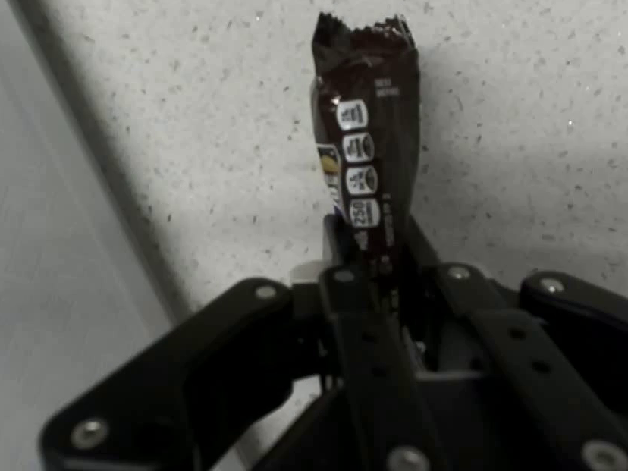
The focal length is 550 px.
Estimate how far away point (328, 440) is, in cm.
7.9
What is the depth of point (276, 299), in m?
0.119
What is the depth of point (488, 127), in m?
0.191
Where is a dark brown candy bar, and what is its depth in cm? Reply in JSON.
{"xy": [367, 67], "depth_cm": 13.4}
